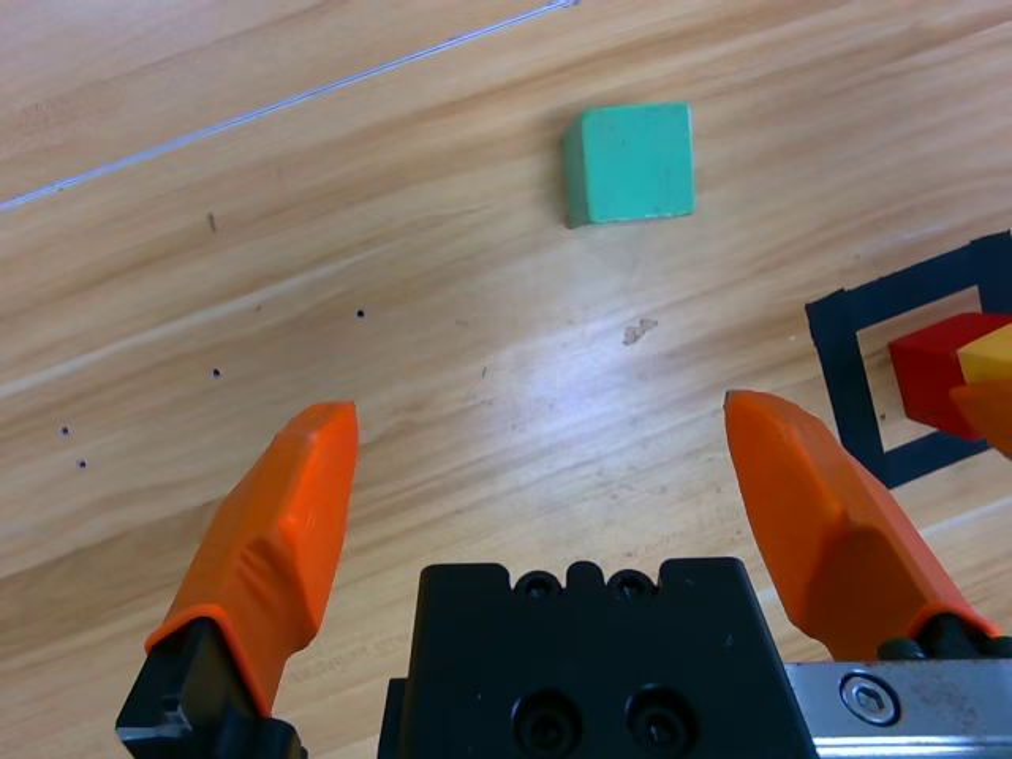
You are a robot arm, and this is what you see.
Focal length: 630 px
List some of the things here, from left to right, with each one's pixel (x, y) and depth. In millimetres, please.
green cube: [623, 163]; 225 mm
red block: [925, 361]; 270 mm

